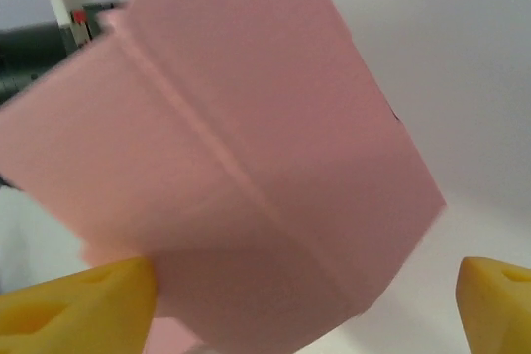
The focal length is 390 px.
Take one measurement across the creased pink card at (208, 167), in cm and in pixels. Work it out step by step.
Physical size ≈ 9.9 cm
Edge pixels: (117, 10), (310, 342)
Size in the image = √((310 − 117)² + (342 − 10)²) = 384 px
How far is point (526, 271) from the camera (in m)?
0.082
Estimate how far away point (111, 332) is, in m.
0.074
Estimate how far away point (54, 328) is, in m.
0.061
